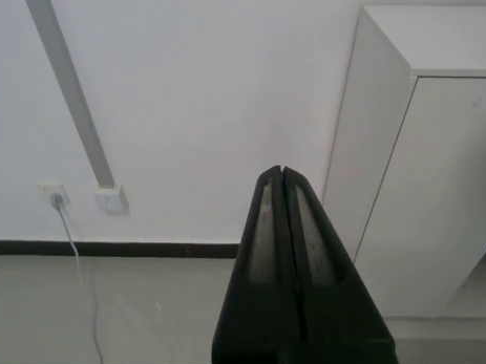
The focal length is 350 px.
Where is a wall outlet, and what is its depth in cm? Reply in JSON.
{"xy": [111, 199], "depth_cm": 84.6}
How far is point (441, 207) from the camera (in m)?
0.525
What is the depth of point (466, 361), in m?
0.856
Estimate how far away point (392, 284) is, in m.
0.683
